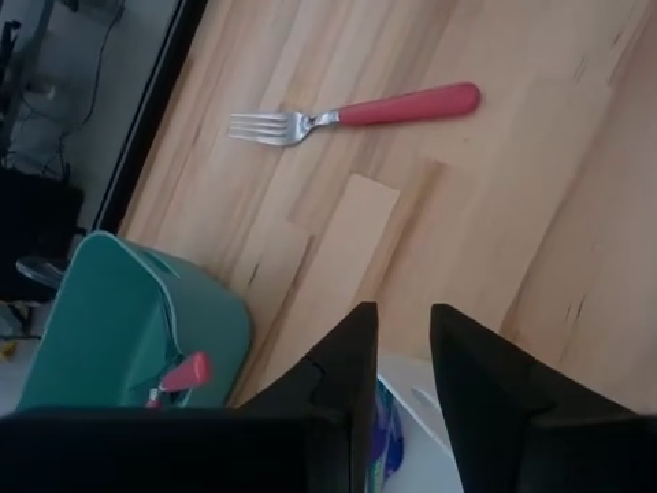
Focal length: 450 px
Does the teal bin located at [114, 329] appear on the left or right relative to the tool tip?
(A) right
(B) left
(B)
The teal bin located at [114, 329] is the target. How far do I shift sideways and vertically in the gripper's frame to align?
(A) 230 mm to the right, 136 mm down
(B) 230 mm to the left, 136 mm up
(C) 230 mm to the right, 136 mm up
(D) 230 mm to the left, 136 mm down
(D)
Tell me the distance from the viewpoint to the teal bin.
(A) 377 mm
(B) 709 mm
(A)
